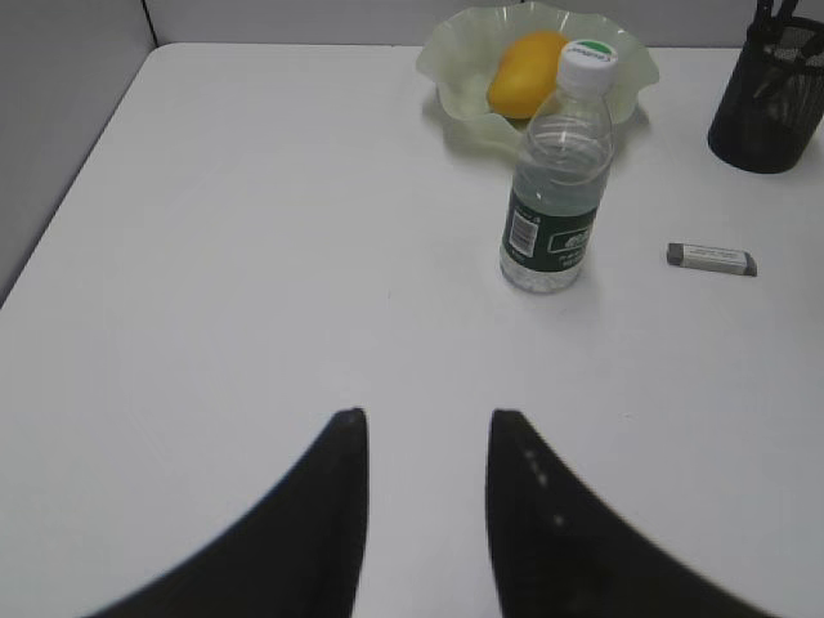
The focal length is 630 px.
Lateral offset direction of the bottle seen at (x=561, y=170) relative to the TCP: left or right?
Right
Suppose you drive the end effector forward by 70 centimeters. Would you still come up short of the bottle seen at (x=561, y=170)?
No
